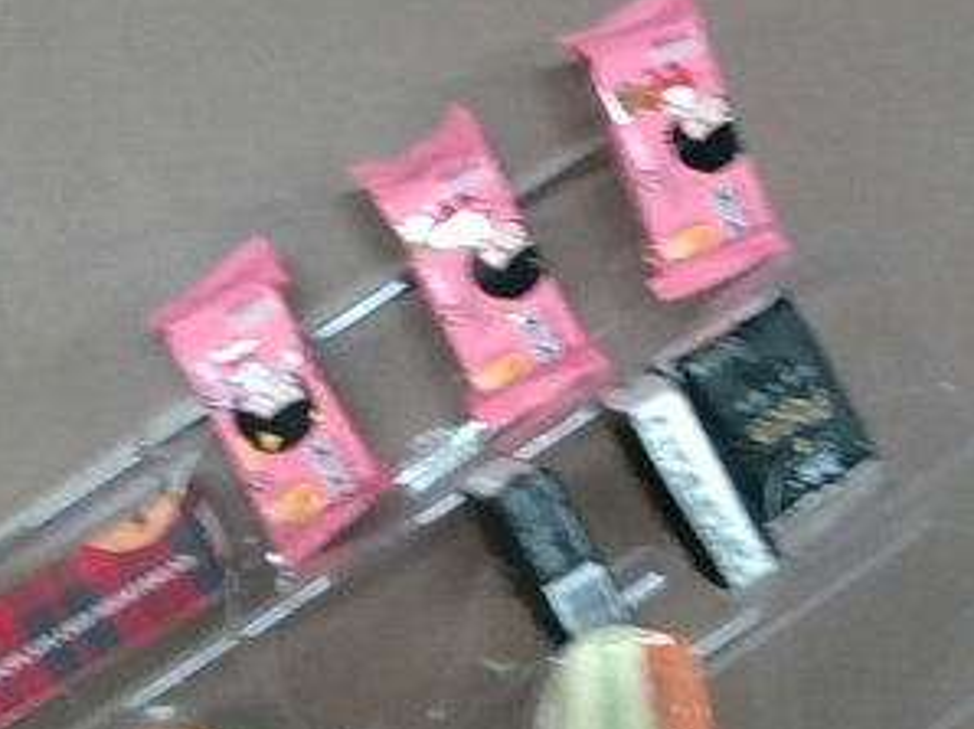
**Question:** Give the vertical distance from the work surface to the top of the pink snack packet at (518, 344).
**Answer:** 0.070 metres.

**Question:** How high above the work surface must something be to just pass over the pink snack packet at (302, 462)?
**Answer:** 0.069 metres.

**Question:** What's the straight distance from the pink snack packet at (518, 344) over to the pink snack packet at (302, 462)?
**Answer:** 0.099 metres.

